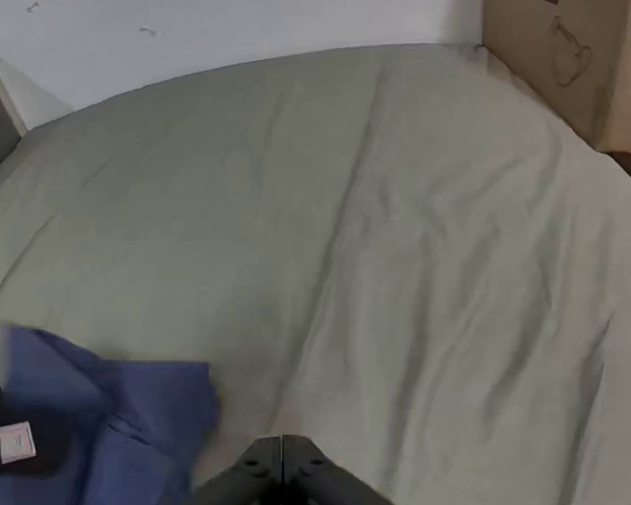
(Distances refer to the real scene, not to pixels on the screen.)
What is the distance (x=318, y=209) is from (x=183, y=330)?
0.204 m

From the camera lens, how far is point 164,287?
379mm

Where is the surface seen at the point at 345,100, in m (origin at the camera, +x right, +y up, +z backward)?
(0.058, 0.280, -0.664)

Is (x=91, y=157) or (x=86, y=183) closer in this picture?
(x=86, y=183)

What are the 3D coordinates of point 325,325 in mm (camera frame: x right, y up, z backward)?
(9, -62, -321)

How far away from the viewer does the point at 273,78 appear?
2.647 ft

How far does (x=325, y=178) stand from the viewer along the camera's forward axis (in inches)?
18.92

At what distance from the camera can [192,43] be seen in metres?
0.933

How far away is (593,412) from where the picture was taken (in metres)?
0.232

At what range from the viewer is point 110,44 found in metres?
0.908

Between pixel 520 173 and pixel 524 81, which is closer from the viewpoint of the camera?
pixel 520 173

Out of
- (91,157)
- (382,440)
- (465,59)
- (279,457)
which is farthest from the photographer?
(465,59)

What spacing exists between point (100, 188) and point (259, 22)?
64.9 centimetres

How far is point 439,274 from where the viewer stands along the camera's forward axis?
347 millimetres

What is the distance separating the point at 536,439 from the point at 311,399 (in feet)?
0.578

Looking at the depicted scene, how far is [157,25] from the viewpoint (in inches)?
34.87

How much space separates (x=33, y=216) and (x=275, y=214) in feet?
1.560

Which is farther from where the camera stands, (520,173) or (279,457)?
(520,173)

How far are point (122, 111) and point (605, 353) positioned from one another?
3.511 ft

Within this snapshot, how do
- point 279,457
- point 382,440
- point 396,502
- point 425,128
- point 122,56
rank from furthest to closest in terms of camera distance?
point 122,56
point 425,128
point 382,440
point 396,502
point 279,457

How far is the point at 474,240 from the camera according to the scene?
375 millimetres

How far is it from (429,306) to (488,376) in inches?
3.19

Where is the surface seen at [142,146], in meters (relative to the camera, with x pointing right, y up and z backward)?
(-0.327, 0.209, -0.660)
